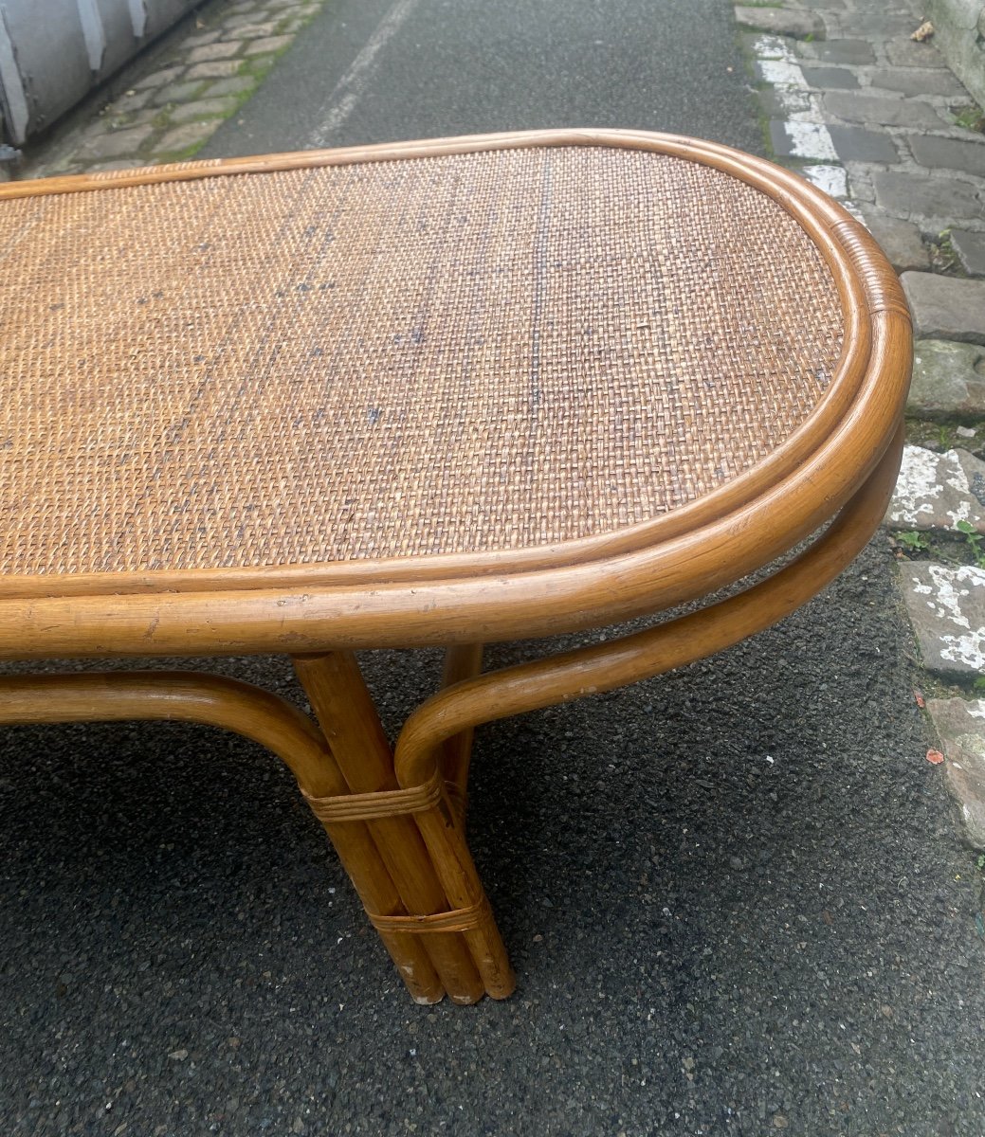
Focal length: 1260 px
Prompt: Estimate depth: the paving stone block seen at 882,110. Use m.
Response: 2.21 metres

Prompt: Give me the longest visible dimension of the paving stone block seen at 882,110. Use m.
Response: 0.21 metres

